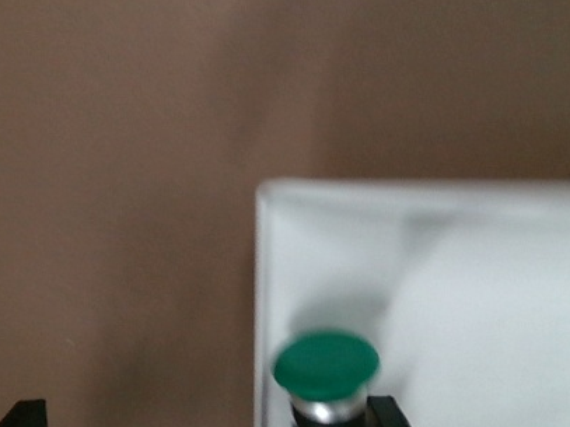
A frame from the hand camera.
1. Hey, how wide's the green-capped button? [cm] No need to be exact. Leave out the unit.
4
2. What's the camera's distance to the green-capped button? [cm] No need to be exact. Leave out the unit.
22
